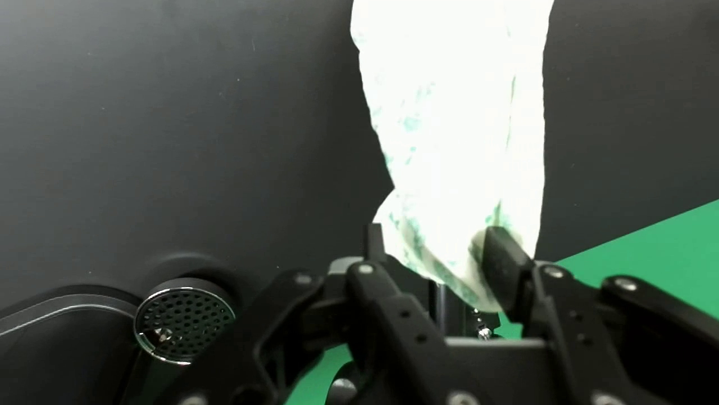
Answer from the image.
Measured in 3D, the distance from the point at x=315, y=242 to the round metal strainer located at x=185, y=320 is 140 mm.
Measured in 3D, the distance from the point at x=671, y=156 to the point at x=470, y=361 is 492 mm.
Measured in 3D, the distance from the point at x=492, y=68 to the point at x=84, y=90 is 310 mm.
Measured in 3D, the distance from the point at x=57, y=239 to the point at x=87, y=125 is 110 mm.
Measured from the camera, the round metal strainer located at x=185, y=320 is 381 mm away.
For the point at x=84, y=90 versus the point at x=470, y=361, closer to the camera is the point at x=470, y=361.
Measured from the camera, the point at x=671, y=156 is 455 mm away.
